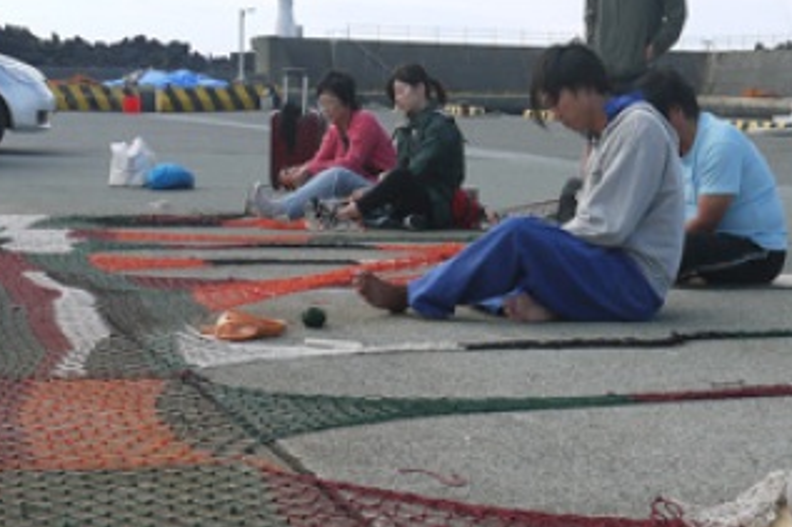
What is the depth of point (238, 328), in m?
5.81
